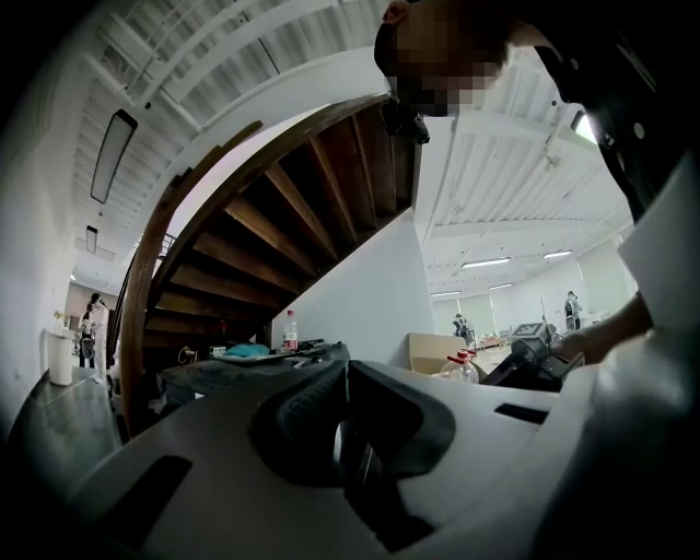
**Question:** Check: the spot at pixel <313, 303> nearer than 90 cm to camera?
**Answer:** no

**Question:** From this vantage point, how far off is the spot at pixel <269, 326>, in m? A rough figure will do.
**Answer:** about 1.87 m

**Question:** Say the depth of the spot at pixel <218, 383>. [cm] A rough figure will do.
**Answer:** about 36 cm

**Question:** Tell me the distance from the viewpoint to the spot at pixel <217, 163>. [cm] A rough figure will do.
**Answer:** about 73 cm

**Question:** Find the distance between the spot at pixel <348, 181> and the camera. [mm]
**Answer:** about 1087 mm

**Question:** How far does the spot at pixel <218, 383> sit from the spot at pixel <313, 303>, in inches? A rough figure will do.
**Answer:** about 53 in

